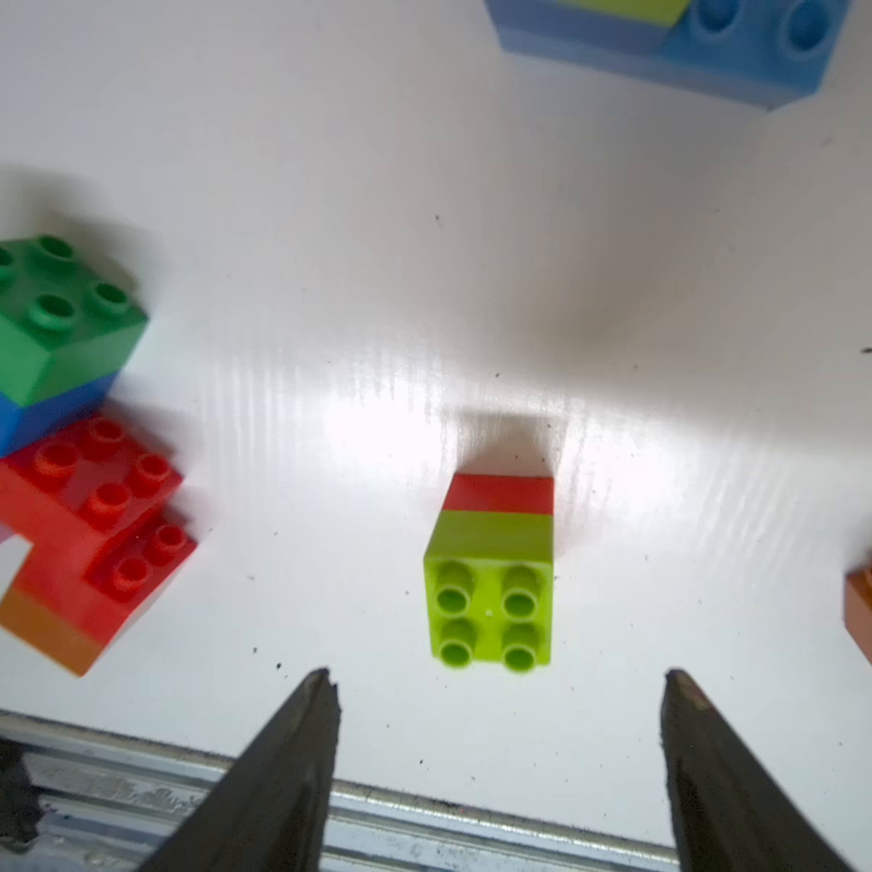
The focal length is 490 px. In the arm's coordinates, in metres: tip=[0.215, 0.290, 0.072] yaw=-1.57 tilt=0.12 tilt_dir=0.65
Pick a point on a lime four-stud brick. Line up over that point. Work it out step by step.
Lime four-stud brick: pixel (490, 596)
Where the gripper would land: (507, 608)
Gap right in the image: about -0.005 m
Gap up in the image: about 0.002 m
Image right, in the arm's axes = (cos(yaw), sin(yaw)) = (cos(-1.57), sin(-1.57)) = (0.001, -1.000)
Image up, in the arm's axes = (-sin(yaw), cos(yaw)) = (1.000, 0.001)
Move = gap right * image right + gap up * image up = -0.005 * (0.001, -1.000) + 0.002 * (1.000, 0.001) = (0.002, 0.005) m
Target = tip + move = (0.215, 0.290) + (0.002, 0.005) = (0.217, 0.295) m
Length of the move = sqrt(0.002^2 + 0.005^2) = 0.005 m
Lined up before moving (within 0.02 m)? 0.005 < 0.02, so yes
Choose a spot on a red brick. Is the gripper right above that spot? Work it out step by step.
Red brick: pixel (498, 492)
Where the gripper would land: (507, 608)
Gap right in the image: about -0.005 m
Gap up in the image: about 0.014 m
Image right, in the arm's axes = (cos(yaw), sin(yaw)) = (cos(-1.57), sin(-1.57)) = (0.001, -1.000)
Image up, in the arm's axes = (-sin(yaw), cos(yaw)) = (1.000, 0.001)
Move = gap right * image right + gap up * image up = -0.005 * (0.001, -1.000) + 0.014 * (1.000, 0.001) = (0.014, 0.005) m
Target = tip + move = (0.215, 0.290) + (0.014, 0.005) = (0.229, 0.295) m
Length of the move = sqrt(0.014^2 + 0.005^2) = 0.015 m
Lined up (within 0.02 m)? 0.015 < 0.02, so yes
